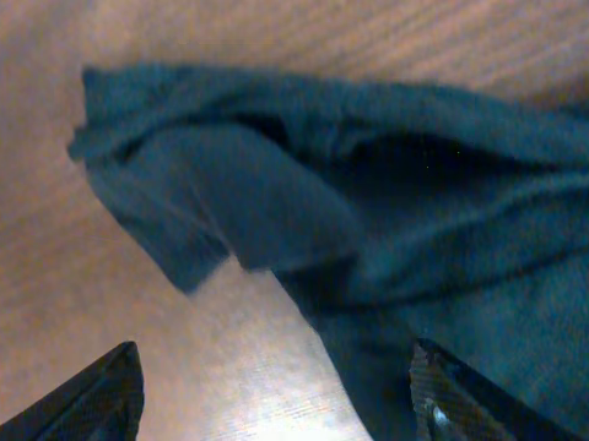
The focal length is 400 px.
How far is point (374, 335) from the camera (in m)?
0.135
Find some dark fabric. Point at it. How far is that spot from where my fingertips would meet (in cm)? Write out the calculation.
Where the fingertips would meet: pixel (275, 362), depth ≈ 9.5 cm
Dark fabric: pixel (452, 214), depth ≈ 12.0 cm
Ahead = object depth - fingertip depth = 12.0 - 9.5 = 2.5 cm
Right of the fingertips ≈ 5.3 cm
Down from the fingertips ≈ -3.6 cm
Distance = √(ahead² + right² + down²) = √(2.5² + 5.3² + (-3.6)²) = 6.9 cm
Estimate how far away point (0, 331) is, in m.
0.183
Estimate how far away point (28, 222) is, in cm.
17.0
